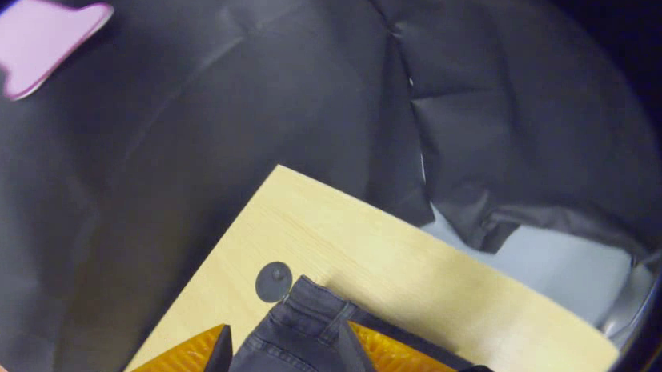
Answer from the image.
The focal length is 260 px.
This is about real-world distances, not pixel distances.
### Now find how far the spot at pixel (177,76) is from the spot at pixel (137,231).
The distance is about 24.8 cm.

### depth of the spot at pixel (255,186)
It's 40.5 cm away.

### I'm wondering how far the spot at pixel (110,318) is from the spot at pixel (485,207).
Roughly 107.1 cm in a straight line.

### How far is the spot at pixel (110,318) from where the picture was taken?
Depth: 25.2 cm.

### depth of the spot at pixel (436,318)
Estimated at 17.6 cm.

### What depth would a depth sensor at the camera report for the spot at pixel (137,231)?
Depth: 27.2 cm.

